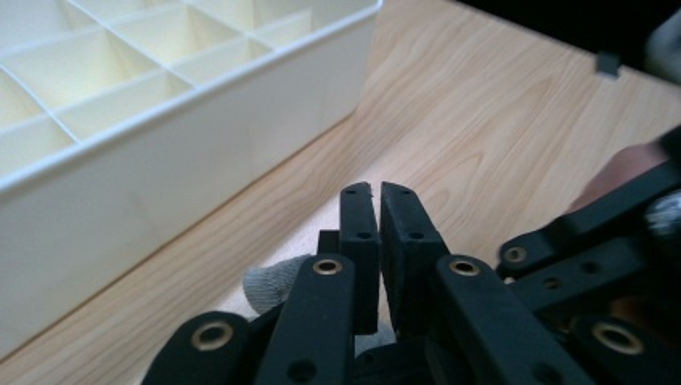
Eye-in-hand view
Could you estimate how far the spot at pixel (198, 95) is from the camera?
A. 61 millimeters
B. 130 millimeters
B
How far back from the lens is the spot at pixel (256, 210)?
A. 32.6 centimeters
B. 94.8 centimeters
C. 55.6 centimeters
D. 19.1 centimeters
D
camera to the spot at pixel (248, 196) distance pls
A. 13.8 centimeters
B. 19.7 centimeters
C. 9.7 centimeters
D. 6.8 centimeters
B
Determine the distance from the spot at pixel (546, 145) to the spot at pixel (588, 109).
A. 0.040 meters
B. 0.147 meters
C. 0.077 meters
C
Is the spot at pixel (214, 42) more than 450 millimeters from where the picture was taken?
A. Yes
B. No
B
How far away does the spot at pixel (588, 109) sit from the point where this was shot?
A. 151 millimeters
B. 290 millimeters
B
